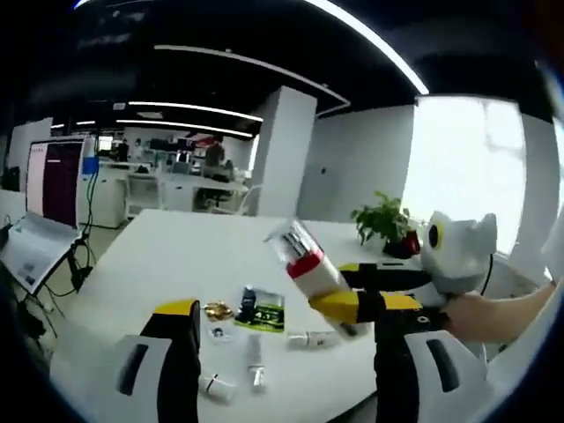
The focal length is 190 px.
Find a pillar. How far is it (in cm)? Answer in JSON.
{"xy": [282, 154], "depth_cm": 299.2}
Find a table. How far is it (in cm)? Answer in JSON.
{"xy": [167, 256], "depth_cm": 55.4}
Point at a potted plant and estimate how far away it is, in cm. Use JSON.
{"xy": [384, 220], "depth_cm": 94.8}
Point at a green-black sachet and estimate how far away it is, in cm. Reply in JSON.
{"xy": [262, 310], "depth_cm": 42.5}
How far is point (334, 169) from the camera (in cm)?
339.9
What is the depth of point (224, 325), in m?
0.35
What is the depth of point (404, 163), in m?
2.23
